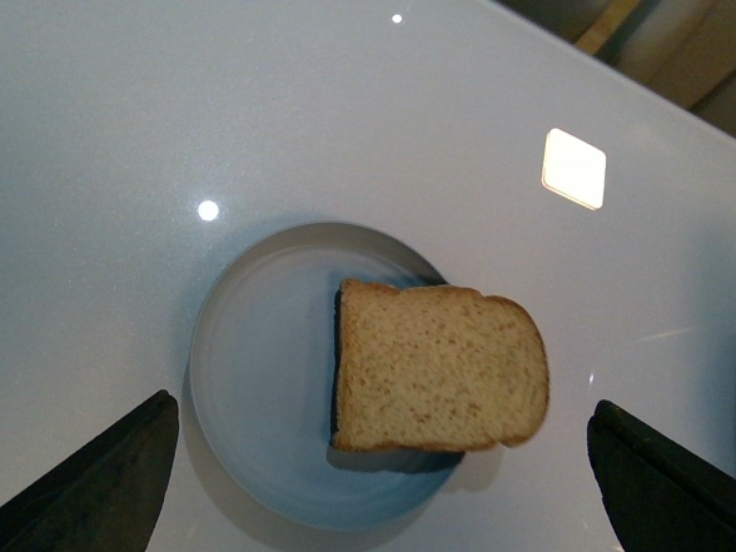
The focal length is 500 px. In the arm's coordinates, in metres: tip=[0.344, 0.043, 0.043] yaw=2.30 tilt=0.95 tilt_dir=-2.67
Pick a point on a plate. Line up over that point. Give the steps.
Plate: pixel (254, 377)
Going straight down, the gripper lands at: (213, 473)
Gap right in the image: about 0.018 m
Gap up in the image: about 0.059 m
Image right, in the arm's axes = (cos(yaw), sin(yaw)) = (cos(2.30), sin(2.30)) = (-0.666, 0.746)
Image up, in the arm's axes = (-sin(yaw), cos(yaw)) = (-0.746, -0.666)
Move = gap right * image right + gap up * image up = 0.018 * (-0.666, 0.746) + 0.059 * (-0.746, -0.666) = (-0.056, -0.026) m
Goal = tip + move = (0.344, 0.043) + (-0.056, -0.026) = (0.288, 0.017) m
Distance to move = sqrt((-0.056)^2 + (-0.026)^2) = 0.062 m
Lined up to begin with (within 0.02 m)? 0.062 >= 0.02, so no
